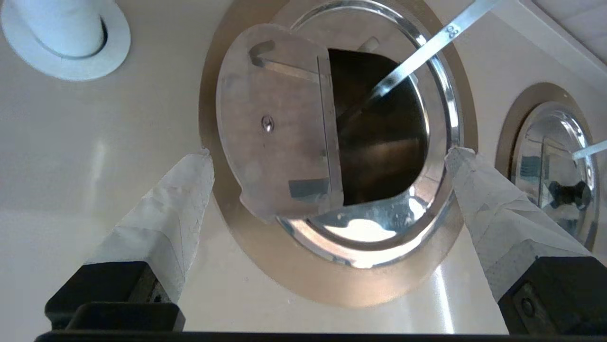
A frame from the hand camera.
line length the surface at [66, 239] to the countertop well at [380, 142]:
9.7 inches.
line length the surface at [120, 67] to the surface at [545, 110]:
20.4 inches.
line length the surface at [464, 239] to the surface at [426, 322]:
4.0 inches.
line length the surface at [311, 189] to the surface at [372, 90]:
4.5 inches.
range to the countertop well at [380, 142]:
11.4 inches.
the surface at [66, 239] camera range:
6.8 inches.
